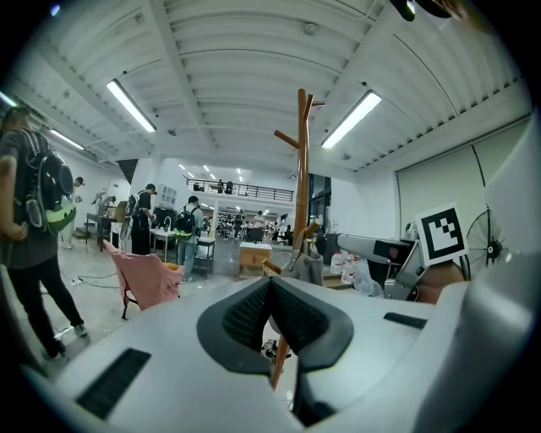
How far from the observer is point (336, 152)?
2.73 metres

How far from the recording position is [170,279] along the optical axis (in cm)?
105.4

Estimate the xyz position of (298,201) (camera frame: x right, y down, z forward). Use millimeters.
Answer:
(82, -38, 360)

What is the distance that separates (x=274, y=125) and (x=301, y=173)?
7.792 feet

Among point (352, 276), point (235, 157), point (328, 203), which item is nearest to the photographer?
point (352, 276)

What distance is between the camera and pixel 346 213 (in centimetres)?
367.7

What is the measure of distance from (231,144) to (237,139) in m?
0.27

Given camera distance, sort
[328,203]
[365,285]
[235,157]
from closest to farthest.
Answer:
1. [365,285]
2. [235,157]
3. [328,203]

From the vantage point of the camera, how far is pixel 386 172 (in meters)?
2.39

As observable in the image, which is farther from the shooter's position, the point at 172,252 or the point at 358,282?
the point at 172,252

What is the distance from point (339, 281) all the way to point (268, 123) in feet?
12.07

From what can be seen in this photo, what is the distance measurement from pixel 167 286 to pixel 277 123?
2926 mm

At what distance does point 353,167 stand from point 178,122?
4.50 meters

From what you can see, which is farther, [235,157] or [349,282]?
[235,157]

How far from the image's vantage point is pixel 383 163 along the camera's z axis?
8.061ft

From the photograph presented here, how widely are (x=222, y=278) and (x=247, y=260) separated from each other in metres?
0.75

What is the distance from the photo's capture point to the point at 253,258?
2.52 meters

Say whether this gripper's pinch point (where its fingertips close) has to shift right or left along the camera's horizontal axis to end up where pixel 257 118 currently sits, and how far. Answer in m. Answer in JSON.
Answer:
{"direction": "left", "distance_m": 0.241}

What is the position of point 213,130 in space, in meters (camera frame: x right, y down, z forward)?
(-1.208, -1.795, 2.299)

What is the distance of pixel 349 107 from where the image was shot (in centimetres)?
144.0

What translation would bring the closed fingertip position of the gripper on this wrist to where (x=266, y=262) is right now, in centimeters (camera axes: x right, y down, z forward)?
(-1.8, 8.1, 23.6)

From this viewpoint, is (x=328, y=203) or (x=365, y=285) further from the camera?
(x=328, y=203)

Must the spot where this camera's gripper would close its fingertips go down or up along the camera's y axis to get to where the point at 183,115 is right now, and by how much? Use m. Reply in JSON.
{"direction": "up", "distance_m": 1.933}

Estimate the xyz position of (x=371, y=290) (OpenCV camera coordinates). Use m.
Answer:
(2.056, 1.540, 1.964)

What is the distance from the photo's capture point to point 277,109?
1745 mm

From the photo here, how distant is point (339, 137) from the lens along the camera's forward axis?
1.74 m

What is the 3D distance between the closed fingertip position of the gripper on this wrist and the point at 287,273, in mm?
216
